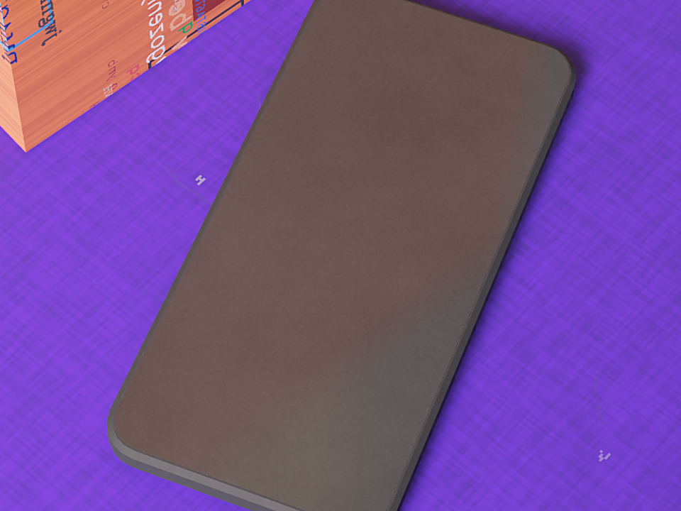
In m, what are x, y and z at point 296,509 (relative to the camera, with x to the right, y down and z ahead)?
(-0.011, 0.061, 0.600)

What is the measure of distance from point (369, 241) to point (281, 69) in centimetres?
6.0

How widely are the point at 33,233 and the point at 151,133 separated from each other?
0.04m

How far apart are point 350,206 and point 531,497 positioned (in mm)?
92

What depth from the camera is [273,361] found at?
2.036 ft

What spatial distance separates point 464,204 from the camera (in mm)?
646

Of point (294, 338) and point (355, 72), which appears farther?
point (355, 72)

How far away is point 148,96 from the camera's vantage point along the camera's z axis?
2.205 feet

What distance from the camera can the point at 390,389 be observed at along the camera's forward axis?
0.62 m

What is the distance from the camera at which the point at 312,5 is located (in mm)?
680

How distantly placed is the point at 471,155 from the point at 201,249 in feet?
0.25

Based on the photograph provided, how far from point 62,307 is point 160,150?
5.4 cm

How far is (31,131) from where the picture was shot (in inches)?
25.82

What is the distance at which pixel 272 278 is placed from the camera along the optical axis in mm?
633

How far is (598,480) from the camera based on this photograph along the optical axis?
0.61 m

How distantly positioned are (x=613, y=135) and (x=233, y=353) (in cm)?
12.4

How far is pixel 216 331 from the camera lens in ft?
2.05

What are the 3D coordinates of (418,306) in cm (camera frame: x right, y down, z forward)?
(2.0, 1.3, 62.9)

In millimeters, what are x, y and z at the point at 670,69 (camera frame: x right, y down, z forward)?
(91, -51, 679)

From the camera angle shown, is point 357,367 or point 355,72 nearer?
point 357,367

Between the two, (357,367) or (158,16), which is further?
(158,16)
